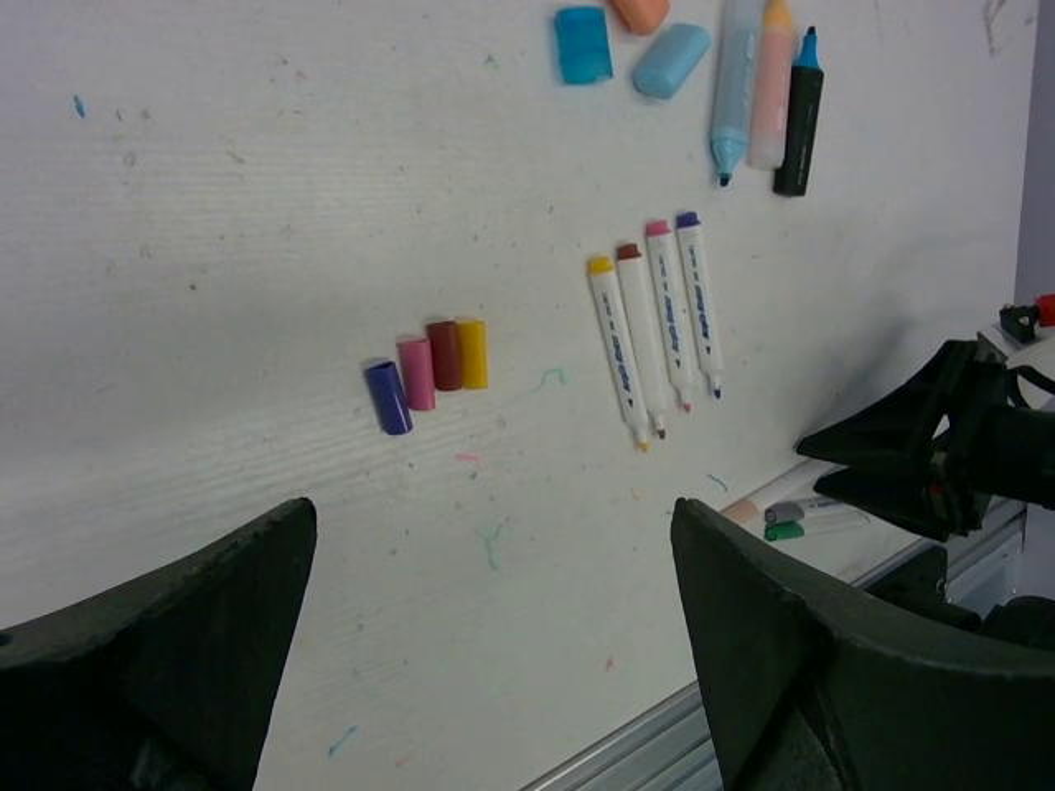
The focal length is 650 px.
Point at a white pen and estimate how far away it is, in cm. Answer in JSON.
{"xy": [689, 231], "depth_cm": 35.7}
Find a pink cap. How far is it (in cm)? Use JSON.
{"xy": [416, 353], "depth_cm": 27.4}
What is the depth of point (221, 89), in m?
0.226
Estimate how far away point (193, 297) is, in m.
0.231
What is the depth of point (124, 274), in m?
0.218
